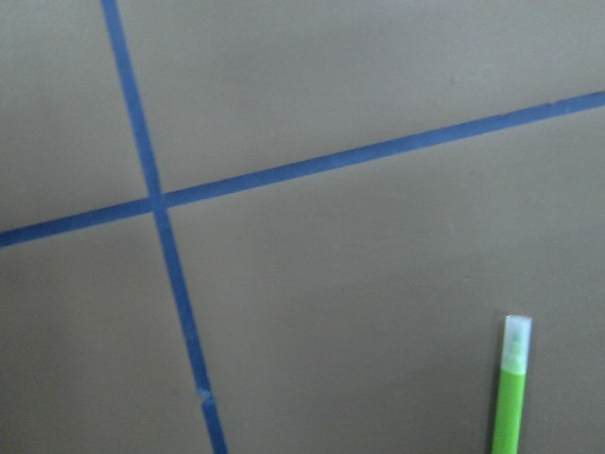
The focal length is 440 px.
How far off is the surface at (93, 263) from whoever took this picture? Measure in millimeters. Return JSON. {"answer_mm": 296}
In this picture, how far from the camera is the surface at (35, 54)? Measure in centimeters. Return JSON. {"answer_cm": 28.6}
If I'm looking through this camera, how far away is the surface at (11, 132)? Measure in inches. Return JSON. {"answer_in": 11.4}
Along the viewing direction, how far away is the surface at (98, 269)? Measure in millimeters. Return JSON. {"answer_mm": 297}
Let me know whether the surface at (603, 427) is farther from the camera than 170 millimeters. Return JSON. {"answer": true}
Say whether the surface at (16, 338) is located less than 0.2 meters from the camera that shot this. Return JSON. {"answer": false}
